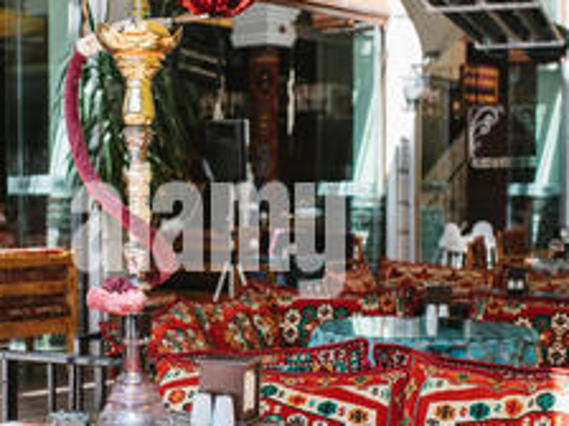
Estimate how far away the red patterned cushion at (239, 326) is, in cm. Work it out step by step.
Endpoints: (208, 328), (278, 328)
Actual size ≈ 33.7 cm
Apparent size = 278 - 208 = 70 px
Focal length ≈ 1100 px
Depth = focal length * actual size / apparent size = 1100 * 33.7 / 70 = 529.6 cm
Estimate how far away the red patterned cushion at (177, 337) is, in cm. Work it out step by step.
Endpoints: (150, 344), (208, 342)
Actual size ≈ 24.0 cm
Apparent size = sqrt((208 - 150)^2 + (344 - 342)^2) = 58 px
Depth = focal length * actual size / apparent size = 1100 * 24.0 / 58 = 455.2 cm
